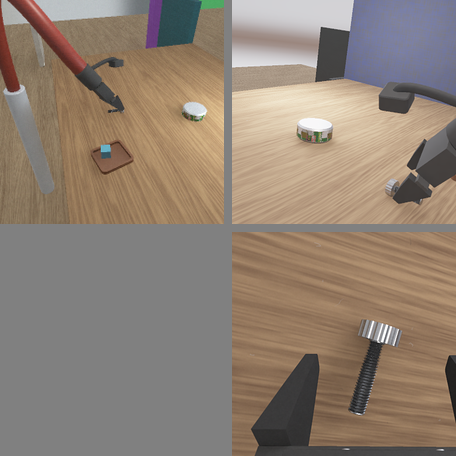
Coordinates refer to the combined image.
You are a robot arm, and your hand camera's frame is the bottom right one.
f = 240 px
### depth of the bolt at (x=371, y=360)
15.9 centimetres

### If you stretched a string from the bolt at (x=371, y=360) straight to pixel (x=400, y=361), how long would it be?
3.4 centimetres

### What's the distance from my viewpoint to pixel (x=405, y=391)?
18.5 centimetres

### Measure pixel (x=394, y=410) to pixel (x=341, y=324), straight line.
7.8 centimetres

